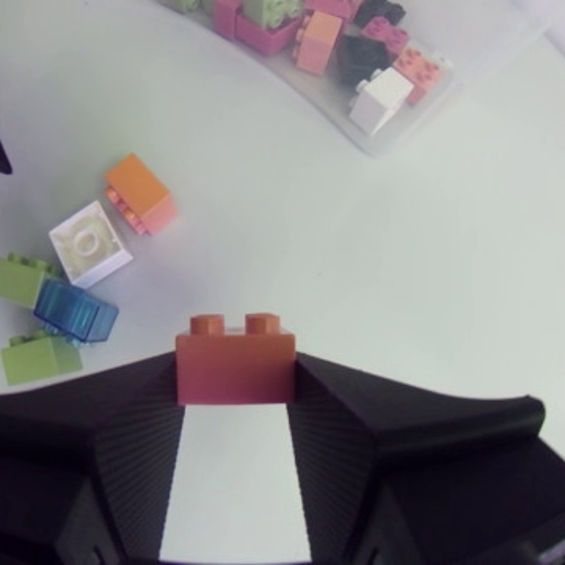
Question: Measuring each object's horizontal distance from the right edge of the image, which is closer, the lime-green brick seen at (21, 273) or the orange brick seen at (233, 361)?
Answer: the orange brick

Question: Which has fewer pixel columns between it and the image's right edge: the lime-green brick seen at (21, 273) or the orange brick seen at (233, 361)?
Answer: the orange brick

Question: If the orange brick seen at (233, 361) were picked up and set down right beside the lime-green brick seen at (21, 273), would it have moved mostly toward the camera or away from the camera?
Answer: away from the camera

